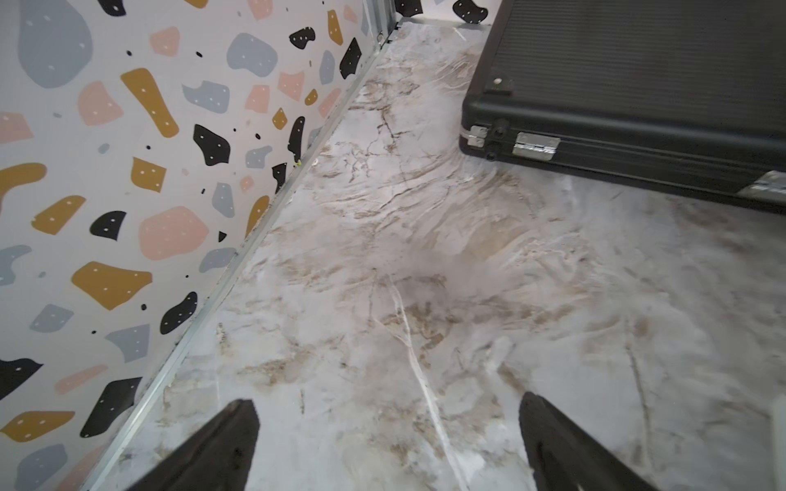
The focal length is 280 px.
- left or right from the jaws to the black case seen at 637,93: Right.
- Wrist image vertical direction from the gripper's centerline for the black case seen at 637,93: Up.
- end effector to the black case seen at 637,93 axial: 17.3 cm.
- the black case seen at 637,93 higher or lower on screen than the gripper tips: Higher.
